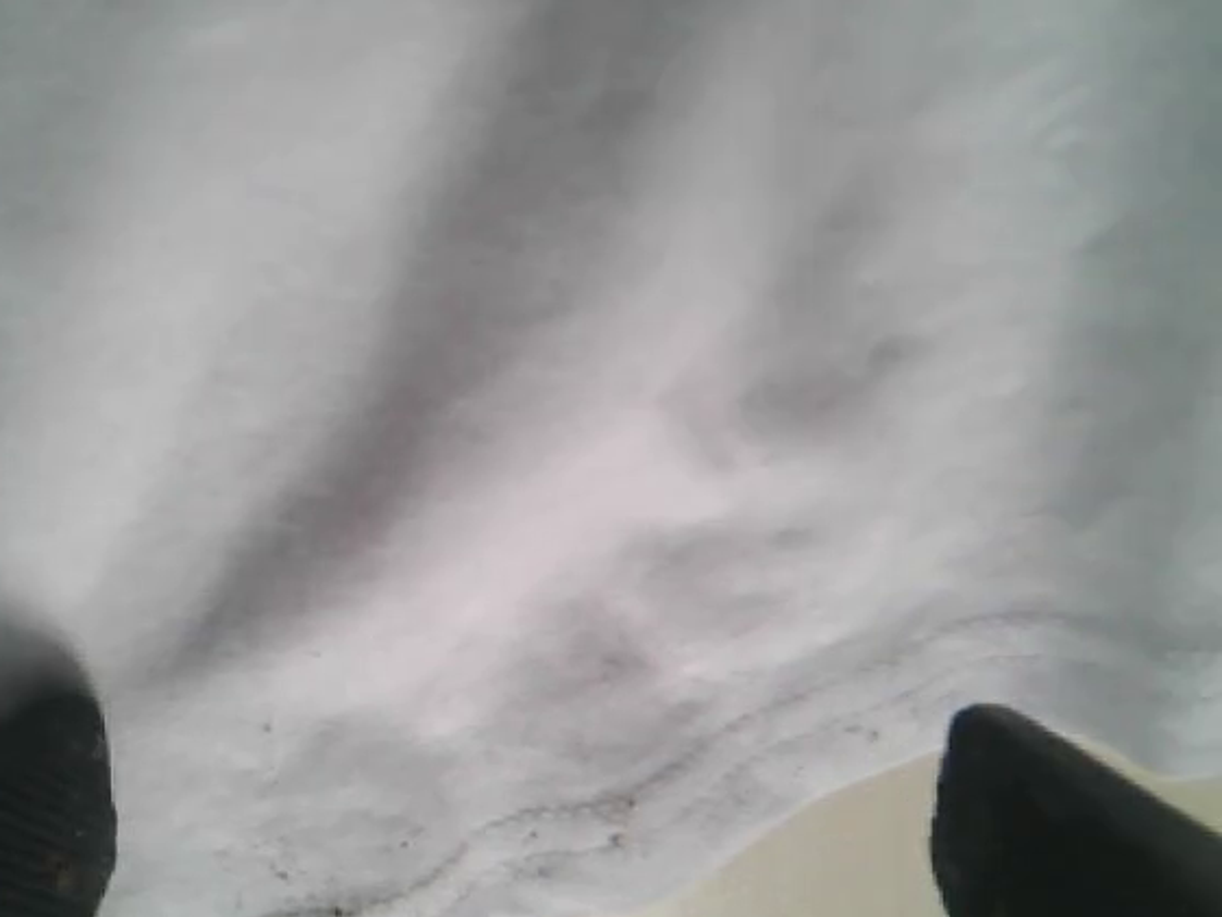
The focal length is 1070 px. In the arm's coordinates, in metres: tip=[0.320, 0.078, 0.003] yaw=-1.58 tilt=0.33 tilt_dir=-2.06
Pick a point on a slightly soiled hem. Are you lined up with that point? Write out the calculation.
Slightly soiled hem: at (547, 837)
Going straight down, the gripper lands at: (488, 680)
Gap right in the picture ~ 0.007 m
Gap up in the picture ~ -0.028 m
Picture right, in the arm's axes = (cos(yaw), sin(yaw)) = (cos(-1.58), sin(-1.58)) = (-0.009, -1.000)
Picture up, in the arm's axes = (-sin(yaw), cos(yaw)) = (1.000, -0.009)
Move = gap right * picture right + gap up * picture up = 0.007 * (-0.009, -1.000) + (-0.028) * (1.000, -0.009) = (-0.028, -0.007) m
Target = tip + move = (0.320, 0.078) + (-0.028, -0.007) = (0.292, 0.071) m
Length of the move = sqrt((-0.028)**2 + (-0.007)**2) = 0.029 m
Lined up (within 0.02 m)? 0.029 >= 0.02, so no
